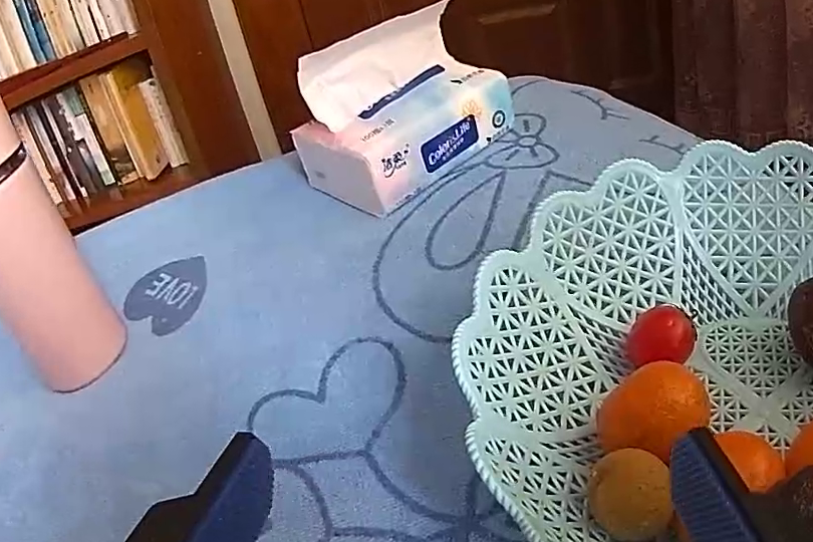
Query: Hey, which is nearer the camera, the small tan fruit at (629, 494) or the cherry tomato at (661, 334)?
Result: The small tan fruit.
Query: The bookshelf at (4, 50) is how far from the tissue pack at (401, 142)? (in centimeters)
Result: 101.0 centimetres.
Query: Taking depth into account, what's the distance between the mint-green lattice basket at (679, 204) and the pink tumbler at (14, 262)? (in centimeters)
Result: 32.6 centimetres.
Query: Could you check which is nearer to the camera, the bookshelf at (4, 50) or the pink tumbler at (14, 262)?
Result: The pink tumbler.
